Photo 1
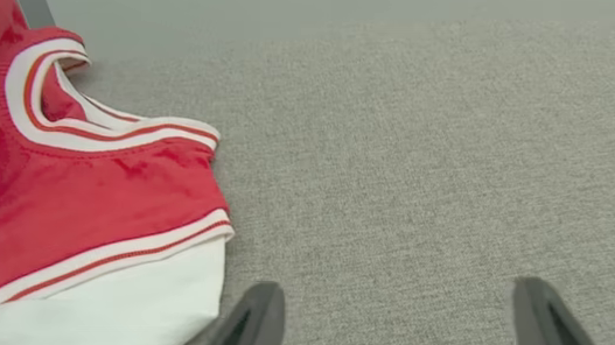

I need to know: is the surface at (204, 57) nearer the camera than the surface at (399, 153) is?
No.
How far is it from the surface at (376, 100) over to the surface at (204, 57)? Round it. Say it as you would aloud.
Thirteen centimetres.
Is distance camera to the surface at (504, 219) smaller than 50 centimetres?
Yes.
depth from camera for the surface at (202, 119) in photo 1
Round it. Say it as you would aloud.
Thirty-one centimetres.
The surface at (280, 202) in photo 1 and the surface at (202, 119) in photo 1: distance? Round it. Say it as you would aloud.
Nine centimetres.
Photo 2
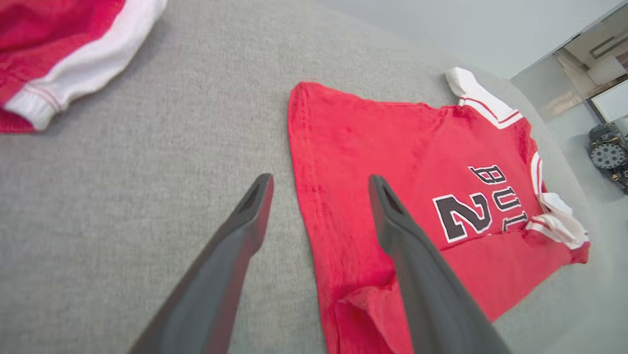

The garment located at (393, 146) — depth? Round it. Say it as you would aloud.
Twenty-four centimetres.
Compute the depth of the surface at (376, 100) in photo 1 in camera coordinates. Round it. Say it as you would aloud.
Thirty-one centimetres.
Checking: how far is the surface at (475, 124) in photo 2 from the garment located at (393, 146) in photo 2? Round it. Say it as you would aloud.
Sixteen centimetres.
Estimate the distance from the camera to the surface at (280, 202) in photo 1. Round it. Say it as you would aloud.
Twenty-five centimetres.
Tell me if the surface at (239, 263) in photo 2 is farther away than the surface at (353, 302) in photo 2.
No.
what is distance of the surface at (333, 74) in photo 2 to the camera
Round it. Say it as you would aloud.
Twenty-five centimetres.
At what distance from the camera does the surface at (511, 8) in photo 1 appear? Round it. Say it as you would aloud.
Seventy-five centimetres.
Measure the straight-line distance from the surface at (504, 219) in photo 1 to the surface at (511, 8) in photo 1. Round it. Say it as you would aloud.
Sixty centimetres.
